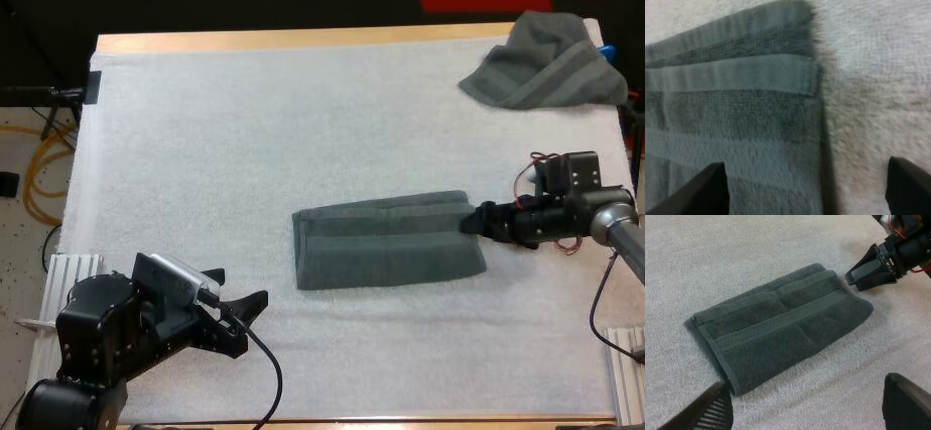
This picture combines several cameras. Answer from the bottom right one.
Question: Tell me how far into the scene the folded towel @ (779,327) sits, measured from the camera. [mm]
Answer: 437 millimetres.

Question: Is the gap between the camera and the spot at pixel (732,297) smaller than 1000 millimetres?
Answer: Yes.

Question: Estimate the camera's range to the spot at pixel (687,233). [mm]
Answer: 496 millimetres.

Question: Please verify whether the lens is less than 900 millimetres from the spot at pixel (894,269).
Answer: Yes.

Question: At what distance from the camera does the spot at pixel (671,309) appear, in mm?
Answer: 405 millimetres.

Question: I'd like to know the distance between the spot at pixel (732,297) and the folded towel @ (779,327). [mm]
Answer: 93 millimetres.

